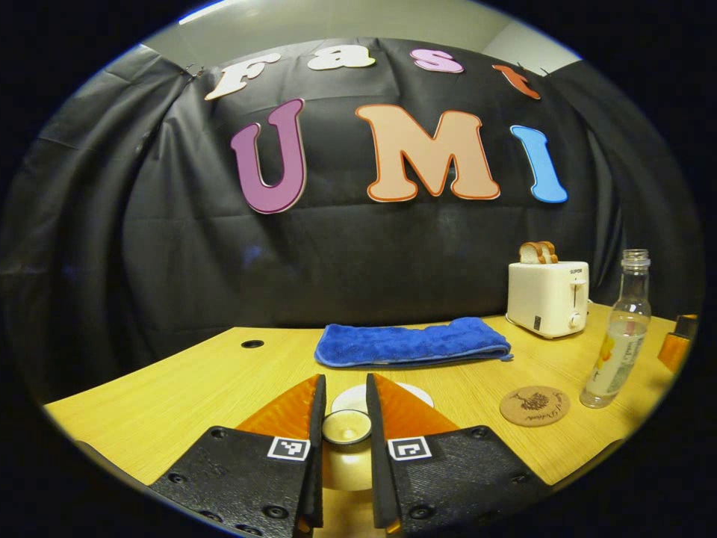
So how much further back is point <174, 235> than point <281, 350>, then?
Answer:
approx. 7.0 centimetres
So which is further, point <251, 434> or the white toaster at <547, 297>?
Answer:
the white toaster at <547, 297>
How far is the folded blue towel at <412, 344> from where the picture was taken?
Answer:
approx. 35.5 centimetres
Camera distance of the teacup lid at <347, 427>?
Answer:
approx. 9.1 centimetres
In this picture, how far from the camera is point <279, 321>?
Answer:
approx. 59.5 centimetres
Which is nearer to the camera, would you say: point <192, 368> or point <349, 114>?
Answer:
point <192, 368>
Point <281, 197> — depth?
Answer:
approx. 52.0 centimetres
So how far is the folded blue towel at <412, 344> from the white toaster at <547, 297>?
Answer:
approx. 28.0 centimetres
